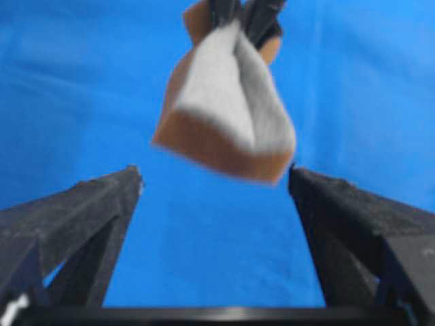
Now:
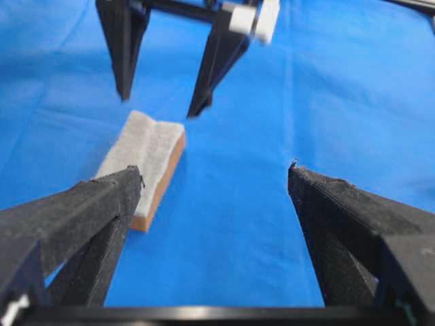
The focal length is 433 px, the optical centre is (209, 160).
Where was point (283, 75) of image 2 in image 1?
[308, 34]
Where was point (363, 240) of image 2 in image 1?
on the gripper
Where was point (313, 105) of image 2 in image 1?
[340, 77]
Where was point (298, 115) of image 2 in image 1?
[320, 89]
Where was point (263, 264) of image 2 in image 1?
[263, 281]
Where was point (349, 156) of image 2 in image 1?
[375, 146]
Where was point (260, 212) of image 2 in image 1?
[266, 214]
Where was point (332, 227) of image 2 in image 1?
on the gripper
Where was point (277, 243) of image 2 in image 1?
[282, 255]
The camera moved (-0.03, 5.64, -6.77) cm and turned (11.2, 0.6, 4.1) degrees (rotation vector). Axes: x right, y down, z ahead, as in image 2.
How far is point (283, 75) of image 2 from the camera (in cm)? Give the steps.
Same point in image 1: (308, 34)
Lens distortion: small
With the camera's turn undone = (308, 34) rotated by (-11.2, -0.6, -4.1) degrees = (294, 116)
Disparity in y = 116 - 75 = 41 px
Pixels from centre = 116 - 160 = -44 px
Depth = (focal length * move down - pixels from centre * move ahead) / disparity = (433 * 5.64 - (-44) * (-6.77)) / 41 = (2442.12 - 297.88) / 41 = 2144.24 / 41 = 52.3 cm
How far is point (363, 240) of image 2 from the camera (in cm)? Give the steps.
Same point in image 1: it moves with the camera, so can't triangulate
Estimated depth: about 9.9 cm
